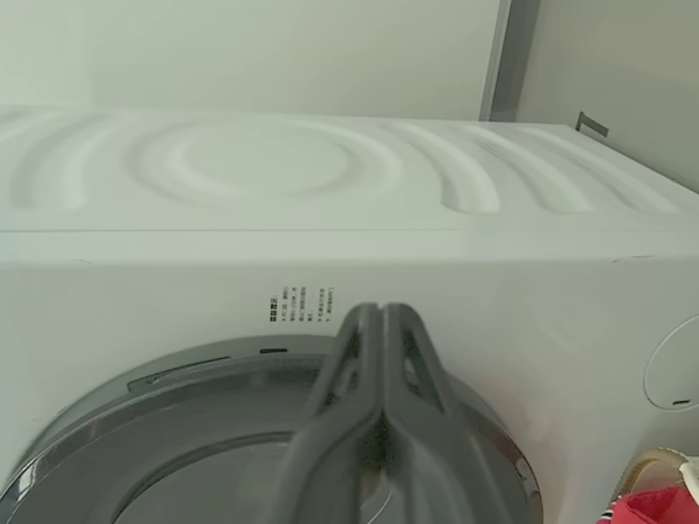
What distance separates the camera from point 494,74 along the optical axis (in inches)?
39.18

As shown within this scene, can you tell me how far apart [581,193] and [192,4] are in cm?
61.9

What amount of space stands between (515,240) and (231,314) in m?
0.221

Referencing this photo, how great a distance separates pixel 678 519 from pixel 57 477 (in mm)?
487

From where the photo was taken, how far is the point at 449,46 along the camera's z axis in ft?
3.168

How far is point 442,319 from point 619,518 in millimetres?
237

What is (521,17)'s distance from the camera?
0.968m

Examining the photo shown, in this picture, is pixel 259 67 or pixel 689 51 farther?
pixel 259 67

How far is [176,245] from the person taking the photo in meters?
0.414

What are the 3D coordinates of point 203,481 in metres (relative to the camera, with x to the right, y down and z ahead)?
(-0.114, 0.170, 0.459)

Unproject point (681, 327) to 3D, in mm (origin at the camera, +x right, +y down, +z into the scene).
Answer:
(267, 52, 479)

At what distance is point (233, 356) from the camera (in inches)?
16.49

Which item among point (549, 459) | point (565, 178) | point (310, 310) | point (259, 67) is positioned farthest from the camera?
point (259, 67)

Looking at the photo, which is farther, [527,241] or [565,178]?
[565,178]

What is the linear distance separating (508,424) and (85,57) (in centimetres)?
78.6

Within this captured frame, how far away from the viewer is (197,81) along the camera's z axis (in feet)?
3.078

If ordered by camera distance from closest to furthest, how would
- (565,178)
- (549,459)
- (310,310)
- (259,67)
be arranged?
(310,310) → (549,459) → (565,178) → (259,67)

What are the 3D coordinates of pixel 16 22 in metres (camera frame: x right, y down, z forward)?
(-0.467, -0.335, 0.874)

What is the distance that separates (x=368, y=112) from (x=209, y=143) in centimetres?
40.7

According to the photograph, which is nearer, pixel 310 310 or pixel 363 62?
pixel 310 310

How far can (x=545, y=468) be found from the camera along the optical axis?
0.530m

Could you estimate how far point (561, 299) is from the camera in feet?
1.498

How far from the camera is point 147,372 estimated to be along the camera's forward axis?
0.419 metres
